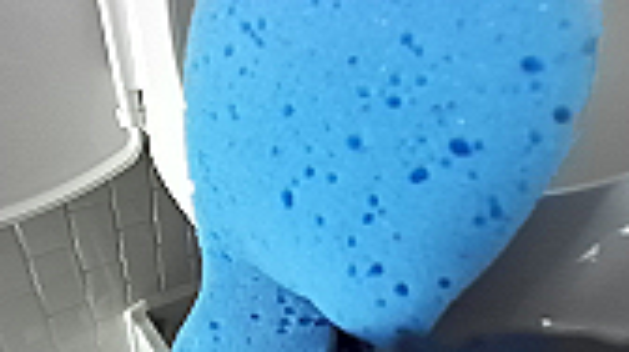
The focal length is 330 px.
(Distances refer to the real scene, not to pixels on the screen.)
(1) need distance point (106, 155) to point (114, 234)
Solution: approximately 45.2 cm
(2) Does the gap between the lens and point (106, 155) exceed 50 cm? Write 1 for yes and 0 for no.
Solution: 0
(3) depth from camera for point (114, 234)
Solution: approximately 71.7 cm
(4) For this image, determine the depth of point (35, 162).
Solution: approximately 31.7 cm
(5) Does the camera see point (136, 312) from a shorter distance than point (61, 151)? Write 1 for yes and 0 for no.
Solution: 0
(6) Distance of point (129, 245) from the lens?
Solution: approximately 75.5 cm
(7) What's the depth to point (166, 20)?
Solution: approximately 27.5 cm
